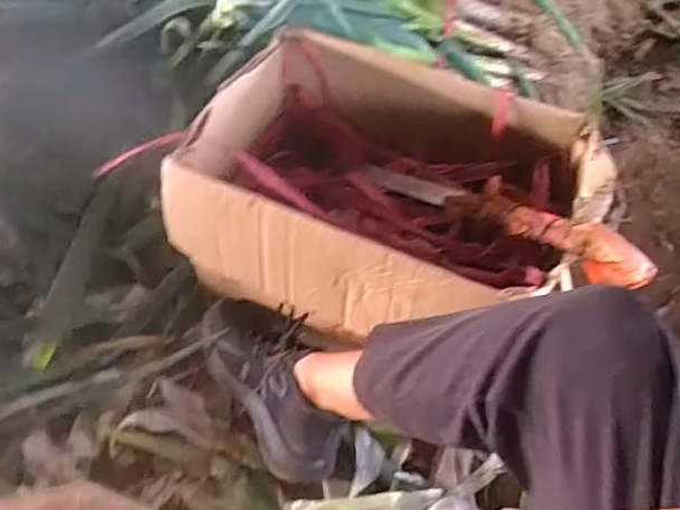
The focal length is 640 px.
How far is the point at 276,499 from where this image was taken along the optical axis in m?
0.70

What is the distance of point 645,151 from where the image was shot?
1105 millimetres

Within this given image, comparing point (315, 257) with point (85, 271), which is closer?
point (315, 257)

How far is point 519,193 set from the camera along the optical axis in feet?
2.60

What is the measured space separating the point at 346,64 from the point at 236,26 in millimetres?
159

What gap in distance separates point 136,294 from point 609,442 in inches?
26.05

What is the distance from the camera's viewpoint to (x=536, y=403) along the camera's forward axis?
42.3cm

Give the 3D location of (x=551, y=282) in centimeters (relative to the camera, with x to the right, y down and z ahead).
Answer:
(20.2, 2.6, 59.8)

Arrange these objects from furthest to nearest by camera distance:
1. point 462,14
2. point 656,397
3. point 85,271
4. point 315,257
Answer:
point 462,14 > point 85,271 > point 315,257 > point 656,397

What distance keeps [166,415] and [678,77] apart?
1.21 metres

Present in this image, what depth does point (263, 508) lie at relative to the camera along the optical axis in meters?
0.70

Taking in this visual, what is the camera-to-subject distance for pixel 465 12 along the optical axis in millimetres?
992

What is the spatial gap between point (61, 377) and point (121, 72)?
44.1 centimetres

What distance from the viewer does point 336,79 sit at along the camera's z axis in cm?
88.1

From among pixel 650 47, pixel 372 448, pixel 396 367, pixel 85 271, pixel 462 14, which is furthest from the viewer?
pixel 650 47

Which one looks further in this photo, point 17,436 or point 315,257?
point 17,436

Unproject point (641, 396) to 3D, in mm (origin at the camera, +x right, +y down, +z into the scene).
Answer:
(183, 86, 378)

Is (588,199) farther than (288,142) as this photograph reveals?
No

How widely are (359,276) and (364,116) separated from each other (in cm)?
35.6

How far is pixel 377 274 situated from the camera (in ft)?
2.00

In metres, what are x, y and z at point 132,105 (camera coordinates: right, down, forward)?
(-0.305, -0.220, 0.949)

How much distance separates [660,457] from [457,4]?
31.77 inches

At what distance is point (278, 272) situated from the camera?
2.249 ft
